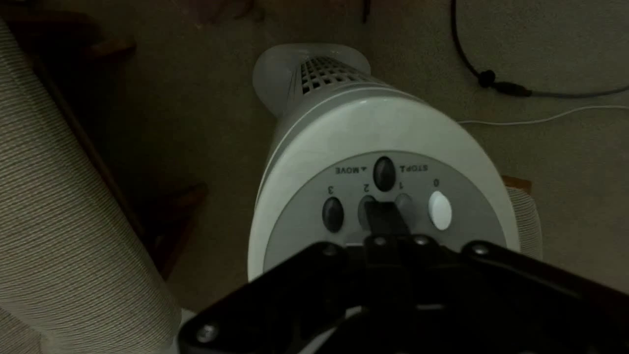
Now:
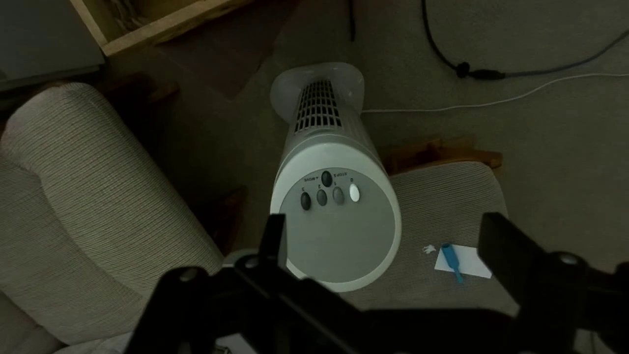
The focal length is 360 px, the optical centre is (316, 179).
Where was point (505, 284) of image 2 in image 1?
on the gripper
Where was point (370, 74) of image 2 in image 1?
[378, 67]
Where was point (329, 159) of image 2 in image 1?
[396, 132]
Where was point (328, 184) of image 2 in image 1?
[386, 185]
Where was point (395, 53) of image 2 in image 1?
[411, 46]
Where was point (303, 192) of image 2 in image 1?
[331, 197]
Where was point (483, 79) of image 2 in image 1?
[505, 94]
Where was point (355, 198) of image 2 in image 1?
[441, 223]
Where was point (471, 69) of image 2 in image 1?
[496, 79]
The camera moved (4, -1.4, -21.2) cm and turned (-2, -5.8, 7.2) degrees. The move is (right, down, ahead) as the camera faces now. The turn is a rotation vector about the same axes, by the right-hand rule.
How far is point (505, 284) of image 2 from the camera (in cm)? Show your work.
In image 1: it moves with the camera, so can't triangulate
Depth by eye: about 13.8 cm
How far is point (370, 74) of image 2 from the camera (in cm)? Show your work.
In image 1: (378, 67)
Lens distortion: small
Without the rotation = (378, 67) rotated by (2, 5.8, -7.2) degrees = (401, 41)
Shift in y = 41 - 74 = -33 px
Pixels from centre = 41 - 179 = -138 px
Depth = (focal length * move down - pixels from centre * move ahead) / shift = (360 * (-1.4) - (-138) * (-21.2)) / (-33) = (-504 - 2925.6) / (-33) = -3429.6 / (-33) = 103.9 cm
